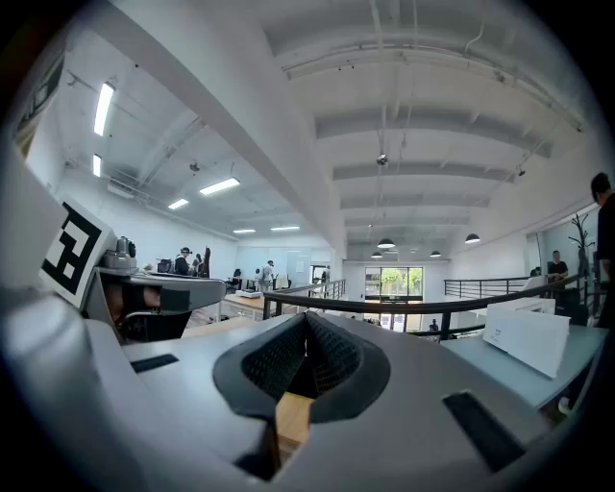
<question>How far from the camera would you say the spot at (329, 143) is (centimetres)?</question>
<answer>266.3 centimetres</answer>
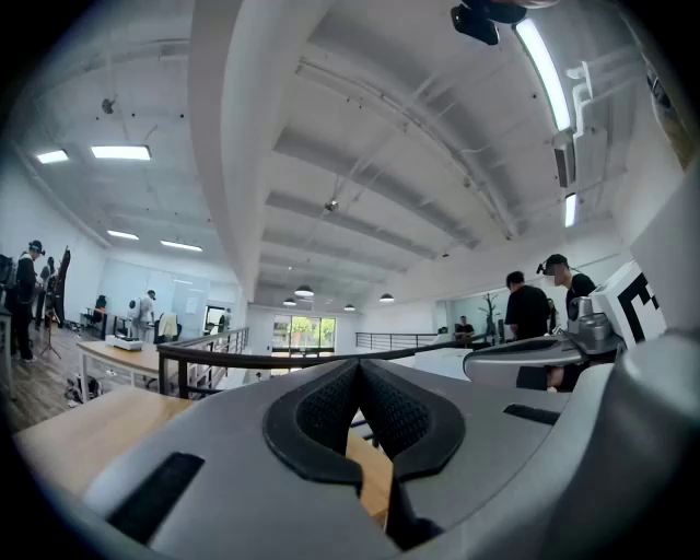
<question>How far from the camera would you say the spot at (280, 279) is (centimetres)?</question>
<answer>664.6 centimetres</answer>
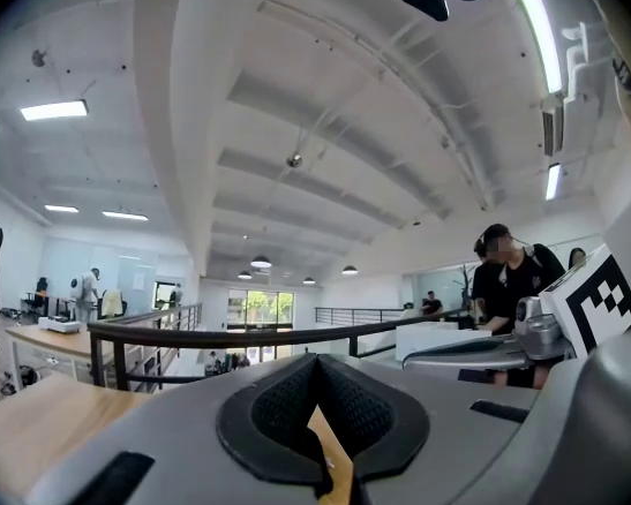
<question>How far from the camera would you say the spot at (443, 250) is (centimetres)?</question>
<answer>443.8 centimetres</answer>
